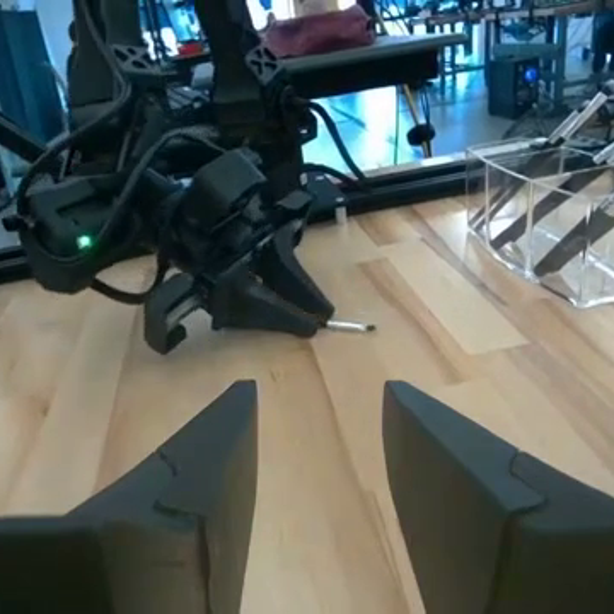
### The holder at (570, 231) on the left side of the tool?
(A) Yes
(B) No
(B)

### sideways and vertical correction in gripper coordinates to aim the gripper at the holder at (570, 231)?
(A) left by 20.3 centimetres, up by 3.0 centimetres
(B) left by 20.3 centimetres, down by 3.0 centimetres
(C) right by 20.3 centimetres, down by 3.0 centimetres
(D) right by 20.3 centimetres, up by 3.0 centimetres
(C)

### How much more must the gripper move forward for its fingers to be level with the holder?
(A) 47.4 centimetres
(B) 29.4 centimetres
(B)

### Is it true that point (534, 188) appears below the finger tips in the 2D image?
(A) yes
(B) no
(B)

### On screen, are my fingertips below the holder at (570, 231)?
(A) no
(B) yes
(B)

